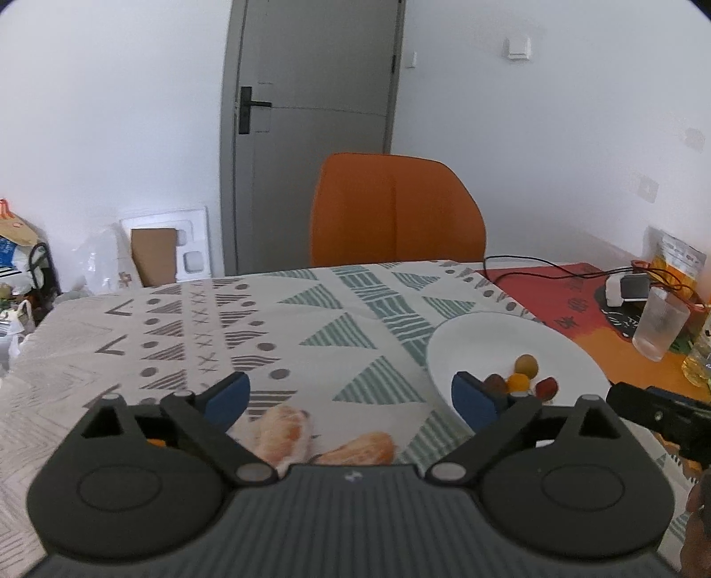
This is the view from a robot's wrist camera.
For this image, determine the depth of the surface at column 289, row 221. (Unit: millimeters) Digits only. 1680
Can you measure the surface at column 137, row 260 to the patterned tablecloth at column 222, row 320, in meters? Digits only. 1.388
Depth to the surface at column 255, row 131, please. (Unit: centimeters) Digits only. 139.4
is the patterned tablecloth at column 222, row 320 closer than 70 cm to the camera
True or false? true
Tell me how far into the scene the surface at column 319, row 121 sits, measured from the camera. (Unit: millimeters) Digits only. 1484
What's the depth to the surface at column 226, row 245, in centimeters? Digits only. 160.6
